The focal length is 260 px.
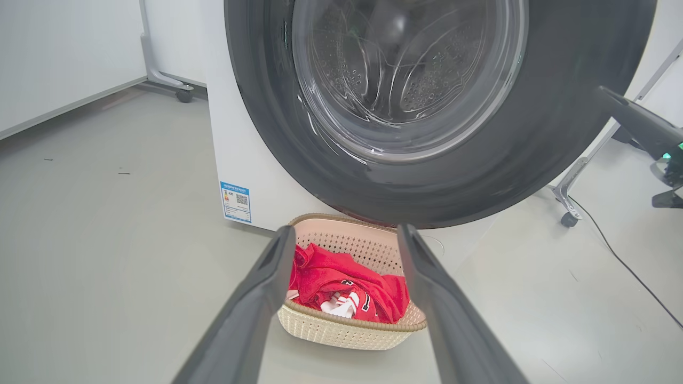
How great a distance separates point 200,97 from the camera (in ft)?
3.626

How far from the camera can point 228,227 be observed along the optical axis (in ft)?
2.048

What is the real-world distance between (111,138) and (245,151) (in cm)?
60.2

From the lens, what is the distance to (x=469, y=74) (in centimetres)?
37.7

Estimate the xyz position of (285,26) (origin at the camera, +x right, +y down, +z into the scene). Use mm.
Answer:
(-81, -251, 359)

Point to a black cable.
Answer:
(612, 252)

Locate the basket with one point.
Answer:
[342,333]

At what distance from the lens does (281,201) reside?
0.557 m

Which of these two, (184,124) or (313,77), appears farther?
(184,124)

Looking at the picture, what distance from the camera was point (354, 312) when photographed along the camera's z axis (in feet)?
1.428

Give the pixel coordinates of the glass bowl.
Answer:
[405,74]

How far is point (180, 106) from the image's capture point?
1.017 metres

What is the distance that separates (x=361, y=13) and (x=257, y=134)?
0.847 ft

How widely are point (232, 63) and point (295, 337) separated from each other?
0.469 meters

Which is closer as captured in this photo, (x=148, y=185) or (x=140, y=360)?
(x=140, y=360)

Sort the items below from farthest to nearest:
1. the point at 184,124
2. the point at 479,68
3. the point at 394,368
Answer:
the point at 184,124
the point at 394,368
the point at 479,68

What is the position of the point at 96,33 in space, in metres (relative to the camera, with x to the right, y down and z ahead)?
(-0.797, -0.555, 0.785)

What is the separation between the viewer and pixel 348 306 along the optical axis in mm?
436

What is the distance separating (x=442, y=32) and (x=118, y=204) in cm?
74.6

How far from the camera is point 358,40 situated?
0.393 metres
